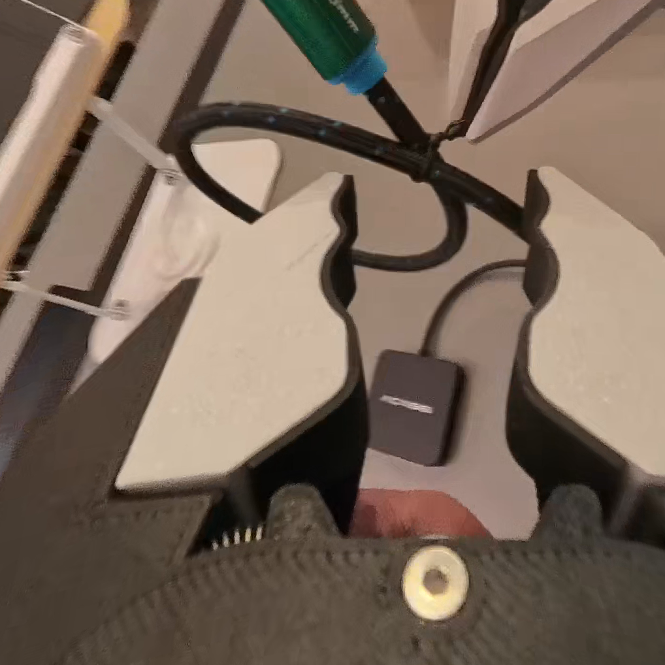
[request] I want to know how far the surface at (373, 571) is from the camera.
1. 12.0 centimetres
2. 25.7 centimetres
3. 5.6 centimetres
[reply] 3.
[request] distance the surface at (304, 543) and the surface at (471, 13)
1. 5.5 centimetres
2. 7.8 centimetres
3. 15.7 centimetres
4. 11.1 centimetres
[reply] 4.
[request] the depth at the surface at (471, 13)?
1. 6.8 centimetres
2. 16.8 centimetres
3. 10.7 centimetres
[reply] 3.
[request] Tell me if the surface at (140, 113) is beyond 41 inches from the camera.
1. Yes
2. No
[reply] 2.
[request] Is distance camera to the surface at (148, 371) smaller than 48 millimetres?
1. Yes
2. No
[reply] 2.
